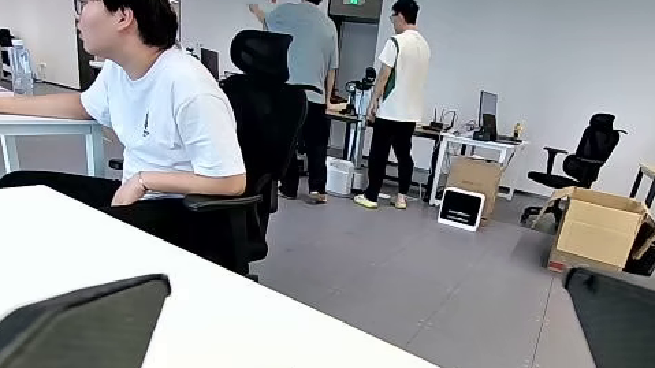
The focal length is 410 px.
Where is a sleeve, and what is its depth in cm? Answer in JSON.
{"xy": [204, 119], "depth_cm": 102.5}
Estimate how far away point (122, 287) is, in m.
0.08
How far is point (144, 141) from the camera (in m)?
1.08
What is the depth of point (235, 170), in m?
1.09
